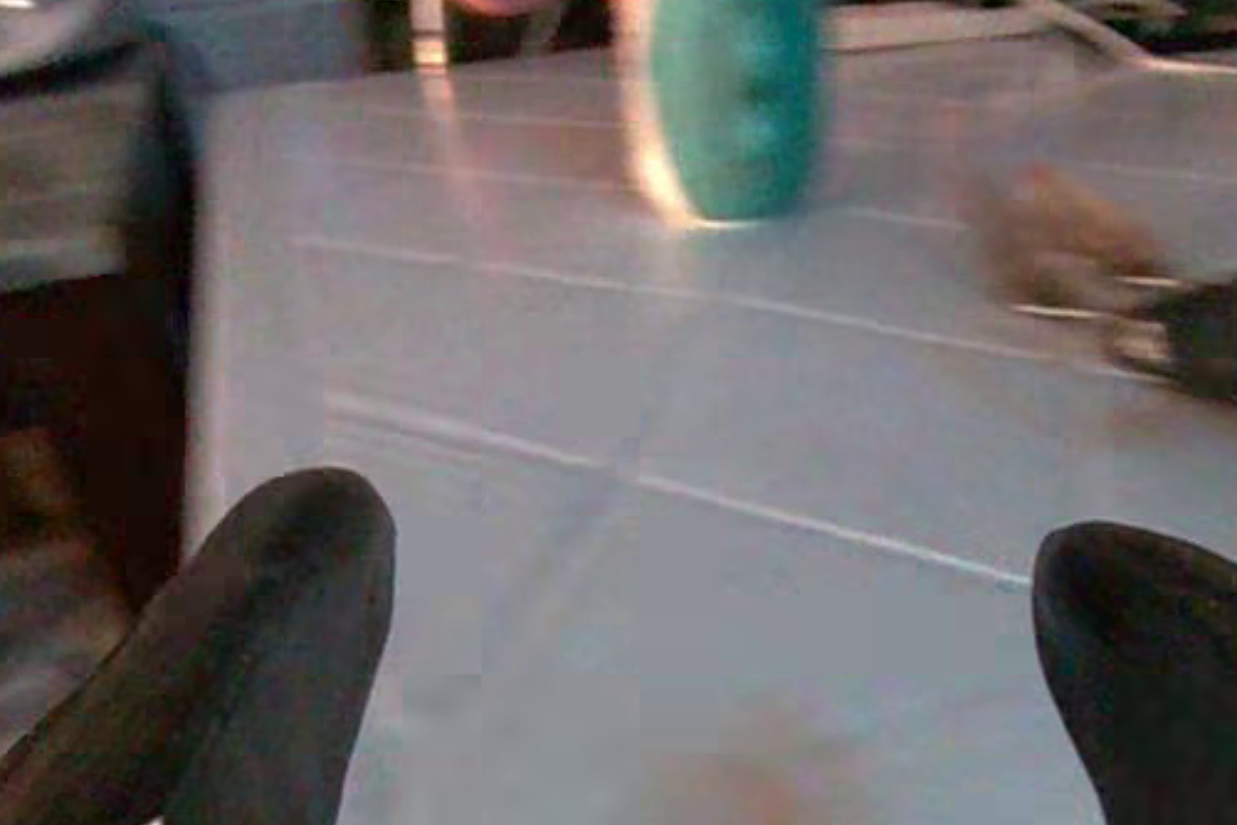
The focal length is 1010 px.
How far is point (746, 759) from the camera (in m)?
0.170
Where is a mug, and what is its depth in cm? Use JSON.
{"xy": [719, 45], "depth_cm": 34.7}
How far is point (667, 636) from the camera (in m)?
0.197
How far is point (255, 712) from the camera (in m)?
0.067
